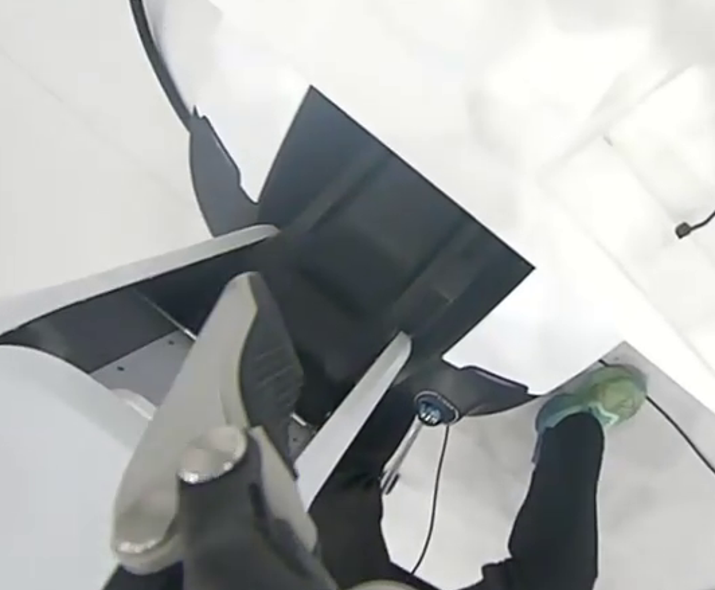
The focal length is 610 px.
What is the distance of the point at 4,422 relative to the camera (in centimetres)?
35.4

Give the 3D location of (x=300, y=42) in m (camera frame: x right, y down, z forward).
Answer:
(-0.020, -0.096, 0.237)

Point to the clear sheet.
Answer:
[656, 160]

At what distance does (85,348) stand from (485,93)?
1.571 feet

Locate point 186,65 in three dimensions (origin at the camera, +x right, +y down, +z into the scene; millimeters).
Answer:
(-302, -442, 1261)

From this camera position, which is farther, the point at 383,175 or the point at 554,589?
the point at 554,589

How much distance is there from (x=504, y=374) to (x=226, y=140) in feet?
1.465

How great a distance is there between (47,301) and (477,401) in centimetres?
52.3

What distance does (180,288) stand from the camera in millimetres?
656

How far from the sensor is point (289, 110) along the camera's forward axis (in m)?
0.688

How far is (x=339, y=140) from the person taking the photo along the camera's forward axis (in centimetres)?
68.0

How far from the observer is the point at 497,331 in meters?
0.718

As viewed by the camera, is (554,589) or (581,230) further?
(554,589)

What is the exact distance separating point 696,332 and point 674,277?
0.026 m

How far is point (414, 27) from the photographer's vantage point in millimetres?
202

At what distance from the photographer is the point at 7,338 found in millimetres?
432

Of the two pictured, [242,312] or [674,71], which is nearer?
[242,312]

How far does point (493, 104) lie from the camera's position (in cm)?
20.1
